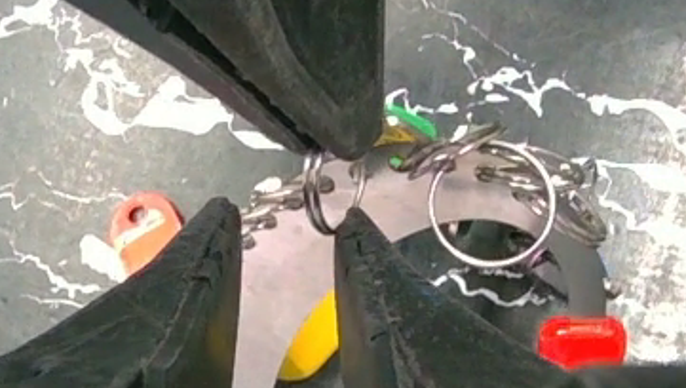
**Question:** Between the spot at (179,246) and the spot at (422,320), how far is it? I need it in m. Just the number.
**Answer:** 0.04

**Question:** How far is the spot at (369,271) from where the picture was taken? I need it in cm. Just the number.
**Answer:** 11

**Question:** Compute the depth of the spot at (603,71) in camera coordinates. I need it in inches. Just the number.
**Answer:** 10

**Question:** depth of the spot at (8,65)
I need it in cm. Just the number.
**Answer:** 27

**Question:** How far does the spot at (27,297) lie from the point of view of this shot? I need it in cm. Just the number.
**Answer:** 26

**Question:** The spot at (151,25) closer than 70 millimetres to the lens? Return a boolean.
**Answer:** false

